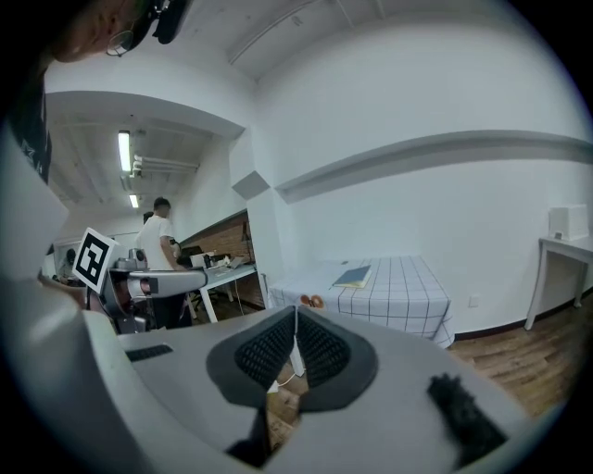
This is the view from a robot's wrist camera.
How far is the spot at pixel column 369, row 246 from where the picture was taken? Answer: about 96.5 centimetres
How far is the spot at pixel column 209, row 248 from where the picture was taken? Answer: about 253.6 centimetres
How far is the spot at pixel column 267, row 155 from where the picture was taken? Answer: about 119.3 centimetres
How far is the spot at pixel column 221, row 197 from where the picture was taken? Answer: about 184.2 centimetres
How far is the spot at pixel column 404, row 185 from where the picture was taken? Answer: about 77.9 centimetres
